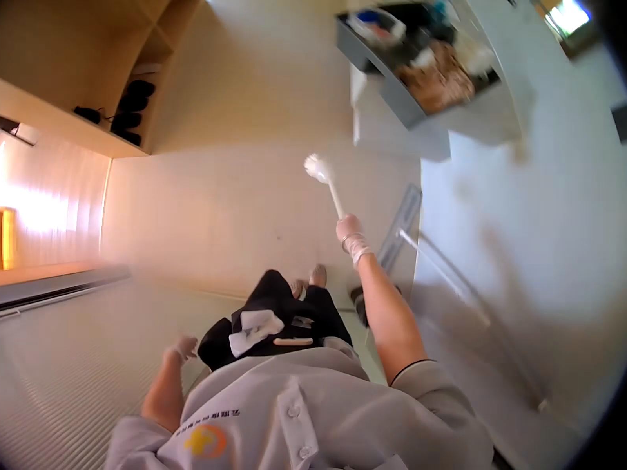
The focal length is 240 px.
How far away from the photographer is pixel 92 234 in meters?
1.276

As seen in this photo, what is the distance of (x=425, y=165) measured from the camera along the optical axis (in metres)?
1.352

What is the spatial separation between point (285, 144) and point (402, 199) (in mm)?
807

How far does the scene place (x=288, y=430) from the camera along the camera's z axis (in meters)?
0.153

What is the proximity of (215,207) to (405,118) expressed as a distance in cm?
120.8

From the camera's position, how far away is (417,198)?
56.52 inches

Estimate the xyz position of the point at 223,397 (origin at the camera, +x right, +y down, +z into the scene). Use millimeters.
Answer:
(-86, 167, 191)

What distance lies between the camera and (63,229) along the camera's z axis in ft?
4.075

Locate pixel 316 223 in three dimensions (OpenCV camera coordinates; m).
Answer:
(0.016, -0.066, 1.443)

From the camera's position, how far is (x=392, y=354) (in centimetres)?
34.9

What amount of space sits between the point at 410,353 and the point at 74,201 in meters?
2.421

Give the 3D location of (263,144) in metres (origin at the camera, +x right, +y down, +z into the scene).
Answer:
(-0.307, -0.576, 1.425)

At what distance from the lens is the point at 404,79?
45.8 centimetres

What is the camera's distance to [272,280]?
0.809 metres

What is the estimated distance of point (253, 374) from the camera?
0.774ft

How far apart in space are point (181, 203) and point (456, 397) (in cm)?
156.6

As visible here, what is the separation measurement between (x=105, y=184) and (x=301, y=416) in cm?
197.2

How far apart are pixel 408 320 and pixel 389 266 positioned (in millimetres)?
1062
